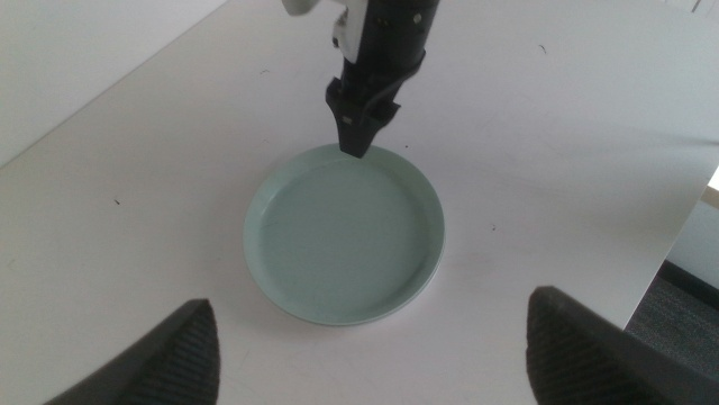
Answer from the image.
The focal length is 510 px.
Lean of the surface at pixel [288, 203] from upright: 87 deg
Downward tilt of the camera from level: 55 deg
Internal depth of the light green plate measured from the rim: 1.9 cm
